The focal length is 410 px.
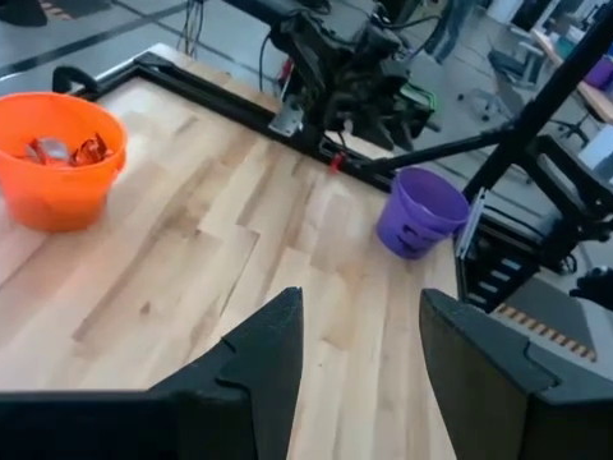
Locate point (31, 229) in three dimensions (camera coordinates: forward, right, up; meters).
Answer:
(0.516, -0.335, 0.001)

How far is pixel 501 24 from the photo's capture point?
5053 millimetres

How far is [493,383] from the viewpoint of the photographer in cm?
6.7

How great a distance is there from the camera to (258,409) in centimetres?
6.1

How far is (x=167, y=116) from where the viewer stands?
2.566 feet

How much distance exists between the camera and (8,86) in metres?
2.002

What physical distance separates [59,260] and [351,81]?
51.9 centimetres

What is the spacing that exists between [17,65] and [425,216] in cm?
234.9

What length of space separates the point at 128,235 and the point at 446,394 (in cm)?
54.5

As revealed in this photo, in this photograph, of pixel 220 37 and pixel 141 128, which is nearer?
pixel 141 128

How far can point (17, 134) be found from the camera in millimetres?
515

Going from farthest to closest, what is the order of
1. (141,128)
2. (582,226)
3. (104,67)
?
(104,67) → (582,226) → (141,128)

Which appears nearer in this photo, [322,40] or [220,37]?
[322,40]

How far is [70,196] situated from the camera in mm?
484

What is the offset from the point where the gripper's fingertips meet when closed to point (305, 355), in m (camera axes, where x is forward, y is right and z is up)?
(0.420, -0.016, -0.141)

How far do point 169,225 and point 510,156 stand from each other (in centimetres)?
64.1

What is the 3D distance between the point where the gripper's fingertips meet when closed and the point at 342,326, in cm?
49.1

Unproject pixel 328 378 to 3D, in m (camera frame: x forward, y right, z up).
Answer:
(0.518, 0.028, -0.187)

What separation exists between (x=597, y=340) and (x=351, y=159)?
2.366 metres

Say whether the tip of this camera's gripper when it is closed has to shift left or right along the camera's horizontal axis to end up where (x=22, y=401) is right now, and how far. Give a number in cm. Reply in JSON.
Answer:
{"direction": "left", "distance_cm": 3.9}

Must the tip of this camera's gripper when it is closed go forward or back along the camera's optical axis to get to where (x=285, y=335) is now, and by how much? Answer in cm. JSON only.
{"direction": "back", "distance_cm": 3.0}

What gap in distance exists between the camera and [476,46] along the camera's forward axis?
5.113 metres

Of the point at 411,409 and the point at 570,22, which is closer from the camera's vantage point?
the point at 411,409

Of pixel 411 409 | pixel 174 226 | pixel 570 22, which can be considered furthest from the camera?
pixel 570 22

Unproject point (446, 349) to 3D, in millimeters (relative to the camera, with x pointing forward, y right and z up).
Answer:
(86, 30, -25)

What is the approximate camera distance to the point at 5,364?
0.403m
